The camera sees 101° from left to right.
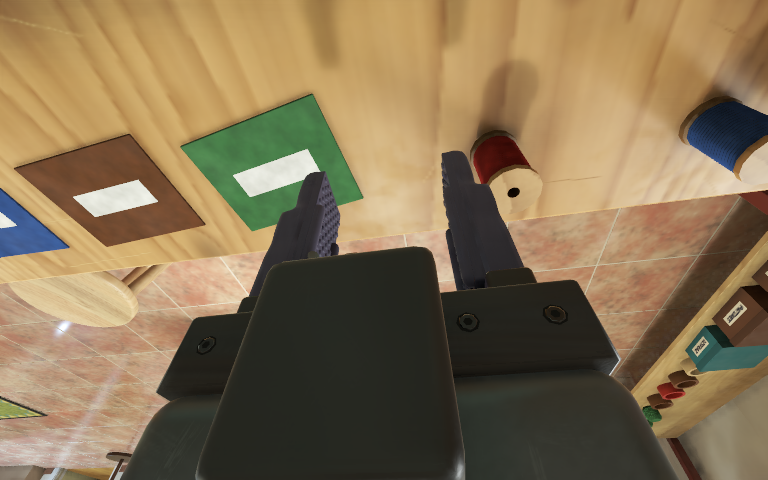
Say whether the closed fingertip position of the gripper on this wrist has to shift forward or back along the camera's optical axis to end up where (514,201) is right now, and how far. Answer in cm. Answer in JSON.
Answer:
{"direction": "forward", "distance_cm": 2.6}

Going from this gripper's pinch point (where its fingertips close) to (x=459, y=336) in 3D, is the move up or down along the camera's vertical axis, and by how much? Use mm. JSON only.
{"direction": "down", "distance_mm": 46}

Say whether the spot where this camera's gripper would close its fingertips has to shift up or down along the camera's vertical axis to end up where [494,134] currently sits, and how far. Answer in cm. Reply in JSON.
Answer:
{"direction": "up", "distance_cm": 4.0}

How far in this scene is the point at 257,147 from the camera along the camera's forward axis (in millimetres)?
211

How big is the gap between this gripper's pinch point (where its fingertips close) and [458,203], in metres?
0.05

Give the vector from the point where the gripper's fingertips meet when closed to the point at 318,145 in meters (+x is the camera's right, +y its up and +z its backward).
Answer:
(-0.045, 0.036, -0.053)

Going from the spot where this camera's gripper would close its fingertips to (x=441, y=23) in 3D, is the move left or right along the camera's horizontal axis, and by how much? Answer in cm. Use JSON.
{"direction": "right", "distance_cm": 2.8}

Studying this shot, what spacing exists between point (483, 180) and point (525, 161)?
0.03 m

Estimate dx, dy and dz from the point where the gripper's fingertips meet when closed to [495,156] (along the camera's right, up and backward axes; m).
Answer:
(0.063, 0.022, -0.028)

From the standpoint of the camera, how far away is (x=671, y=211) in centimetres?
118.8

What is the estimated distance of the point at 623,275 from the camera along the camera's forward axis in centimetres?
143.4

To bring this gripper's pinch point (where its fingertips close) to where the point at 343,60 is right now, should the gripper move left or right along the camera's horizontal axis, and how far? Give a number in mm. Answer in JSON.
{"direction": "left", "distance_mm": 24}

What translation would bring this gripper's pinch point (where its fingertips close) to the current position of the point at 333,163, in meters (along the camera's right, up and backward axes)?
(-0.036, 0.026, -0.062)

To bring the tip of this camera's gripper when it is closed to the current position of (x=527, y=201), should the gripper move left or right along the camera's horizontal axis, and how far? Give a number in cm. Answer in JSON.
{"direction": "right", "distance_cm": 8.1}

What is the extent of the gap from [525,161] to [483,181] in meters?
0.03

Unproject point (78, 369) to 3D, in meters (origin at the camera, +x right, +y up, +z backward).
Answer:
(-2.068, -0.877, -2.146)

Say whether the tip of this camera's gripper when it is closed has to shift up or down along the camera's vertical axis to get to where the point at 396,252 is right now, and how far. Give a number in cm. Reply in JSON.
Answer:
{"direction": "down", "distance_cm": 2.9}

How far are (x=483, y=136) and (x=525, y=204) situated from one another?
5.3 cm

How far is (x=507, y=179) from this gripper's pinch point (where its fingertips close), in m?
0.07

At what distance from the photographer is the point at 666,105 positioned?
0.19 m
